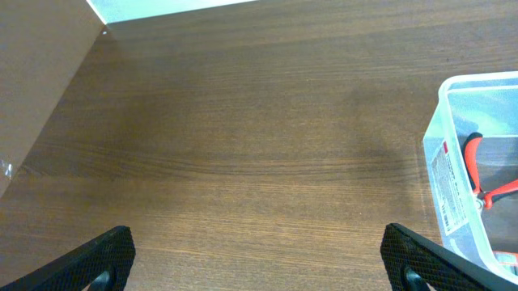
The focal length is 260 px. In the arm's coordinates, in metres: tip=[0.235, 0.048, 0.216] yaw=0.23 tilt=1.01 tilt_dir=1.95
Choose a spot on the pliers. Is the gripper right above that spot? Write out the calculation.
Pliers: pixel (491, 196)
Going straight down, the gripper lands at: (304, 281)
Error right in the image ≈ 0.203 m
Error up in the image ≈ 0.078 m
Image right, in the arm's axes = (cos(yaw), sin(yaw)) = (cos(0.23), sin(0.23)) = (0.974, 0.228)
Image up, in the arm's axes = (-sin(yaw), cos(yaw)) = (-0.228, 0.974)
Move = error right × image right + error up × image up = 0.203 × (0.974, 0.228) + 0.078 × (-0.228, 0.974) = (0.180, 0.122) m
New position = tip + move = (0.235, 0.048) + (0.180, 0.122) = (0.415, 0.170) m
Length of the move = √(0.180² + 0.122²) = 0.217 m
Lined up (within 0.02 m)? 0.217 ≥ 0.02, so no
